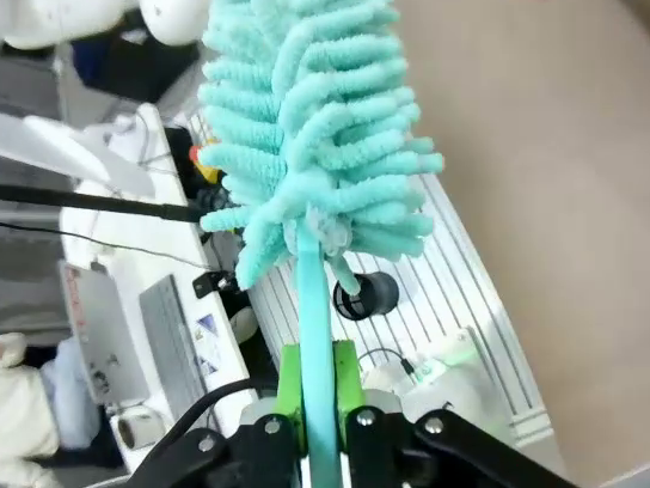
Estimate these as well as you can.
Tell which is farther away: the point at (327, 376) or the point at (422, 426). The point at (327, 376).
distance from the point at (296, 188) to the point at (183, 0) in centimeters? 60.9 cm.
What's the length of the vector from the point at (422, 426) to the point at (327, 376) in centimeters? 3.3 cm.
hey which is further back, the point at (132, 346) or the point at (296, 188) The point at (132, 346).
Camera distance of the point at (522, 482) in centimeters? 7.5 cm.
How far apart, point to point, are the point at (264, 340) and the point at (522, 482) in centimeters? 78.7 cm.
